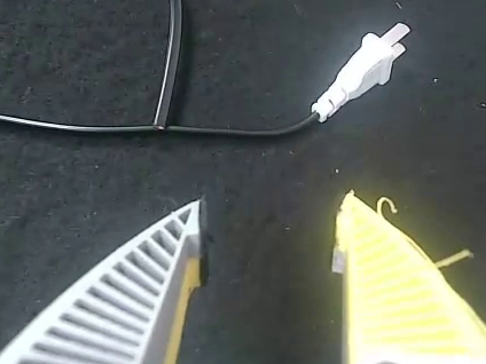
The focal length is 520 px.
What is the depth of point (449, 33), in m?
0.251
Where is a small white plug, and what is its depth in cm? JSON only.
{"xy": [367, 70], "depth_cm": 21.2}
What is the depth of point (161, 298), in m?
0.088
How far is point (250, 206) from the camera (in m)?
0.193
